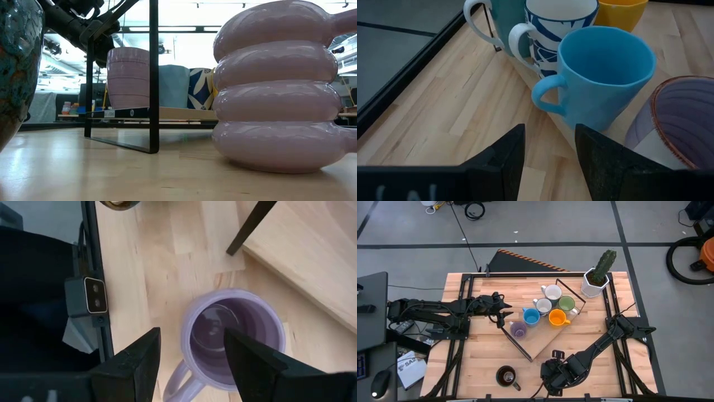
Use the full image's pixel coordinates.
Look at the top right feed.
(1) Using the camera on my hand, how far up or down is the blue mug @ [602, 79] from where I point? Answer in millimetres.
Solution: up by 7
(2) Measured only along the gripper's pointing direction, how far away from the fingertips is the blue mug @ [602, 79]? Answer in millimetres.
Solution: 121
(3) What's the left-right separation from the fingertips to the blue mug @ [602, 79]? Answer in millimetres.
Solution: right by 70
